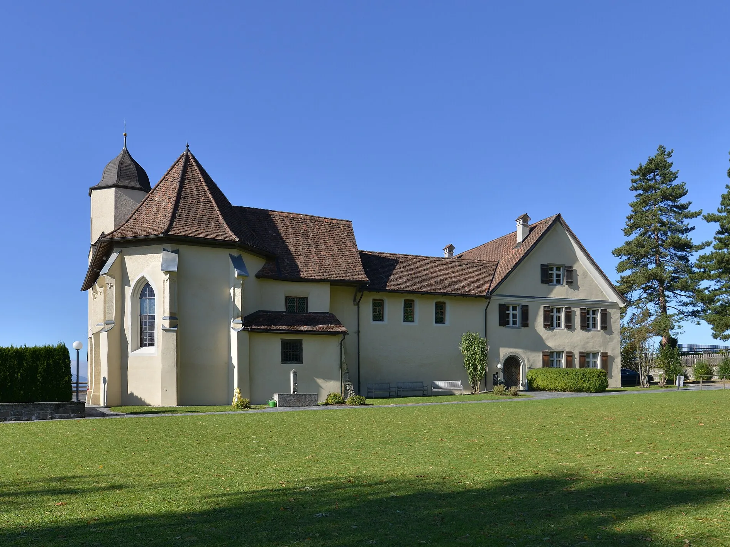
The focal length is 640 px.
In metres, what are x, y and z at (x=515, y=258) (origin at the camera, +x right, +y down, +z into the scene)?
(9.33, -0.95, 39.77)

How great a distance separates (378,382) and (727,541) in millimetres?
29491

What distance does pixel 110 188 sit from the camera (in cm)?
3753

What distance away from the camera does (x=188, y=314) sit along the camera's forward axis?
1137 inches

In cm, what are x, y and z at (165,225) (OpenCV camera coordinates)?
(-895, -216, 2870)

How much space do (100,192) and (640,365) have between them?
1419 inches

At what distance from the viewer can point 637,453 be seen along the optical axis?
11.2m

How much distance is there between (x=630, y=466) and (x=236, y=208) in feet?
89.0

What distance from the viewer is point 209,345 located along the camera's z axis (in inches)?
1145

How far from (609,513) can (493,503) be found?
4.11 feet

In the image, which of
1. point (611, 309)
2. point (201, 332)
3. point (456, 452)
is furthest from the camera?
point (611, 309)

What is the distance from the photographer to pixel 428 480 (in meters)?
8.96

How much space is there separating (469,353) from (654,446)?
938 inches

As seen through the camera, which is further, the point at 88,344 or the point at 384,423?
the point at 88,344

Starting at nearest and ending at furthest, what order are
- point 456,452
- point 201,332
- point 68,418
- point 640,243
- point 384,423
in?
point 456,452, point 384,423, point 68,418, point 201,332, point 640,243

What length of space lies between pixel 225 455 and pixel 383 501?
4.99 metres

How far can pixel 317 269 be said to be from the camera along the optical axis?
33.2 m

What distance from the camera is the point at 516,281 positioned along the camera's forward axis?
3936 cm

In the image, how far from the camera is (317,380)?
30.6 m

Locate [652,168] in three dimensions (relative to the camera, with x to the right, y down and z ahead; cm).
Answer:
(2578, -938, 5731)

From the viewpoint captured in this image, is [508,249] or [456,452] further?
[508,249]

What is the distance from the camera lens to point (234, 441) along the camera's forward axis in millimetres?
13970
